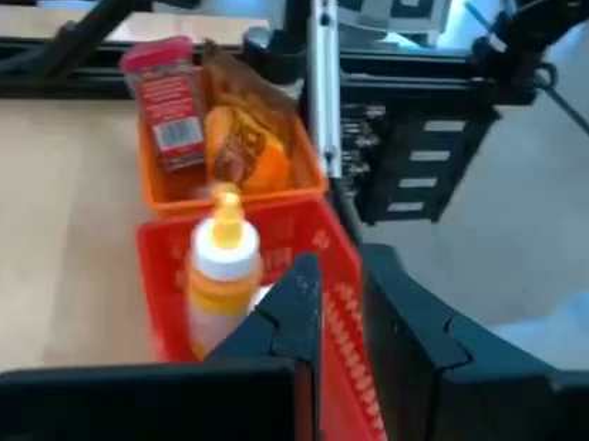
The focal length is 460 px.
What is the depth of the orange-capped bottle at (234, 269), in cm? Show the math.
Physical span ≈ 3.4 cm
Edges: (187, 269), (262, 269)
Apparent span = 262 - 187 = 75 px
Distance from the camera = focal length * physical span / apparent span = 460 * 3.4 / 75 = 20.9 cm
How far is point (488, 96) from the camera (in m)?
0.498
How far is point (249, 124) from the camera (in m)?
0.278
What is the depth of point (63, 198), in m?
0.329
